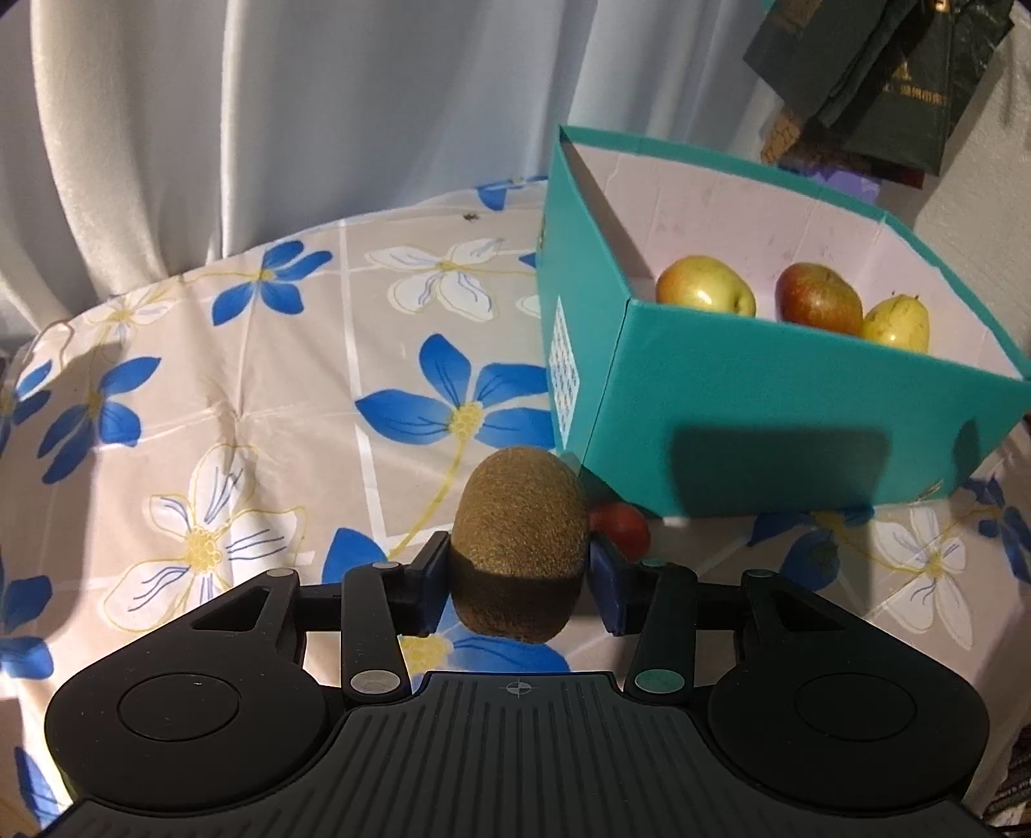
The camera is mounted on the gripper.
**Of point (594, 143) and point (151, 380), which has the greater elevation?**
Point (594, 143) is higher.

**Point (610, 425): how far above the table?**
Its height is 6.2 cm.

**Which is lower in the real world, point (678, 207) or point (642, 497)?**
Point (642, 497) is lower.

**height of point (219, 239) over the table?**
It's 1.7 cm up.

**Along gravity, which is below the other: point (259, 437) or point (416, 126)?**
It's point (259, 437).

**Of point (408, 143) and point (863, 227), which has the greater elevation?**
Point (863, 227) is higher.

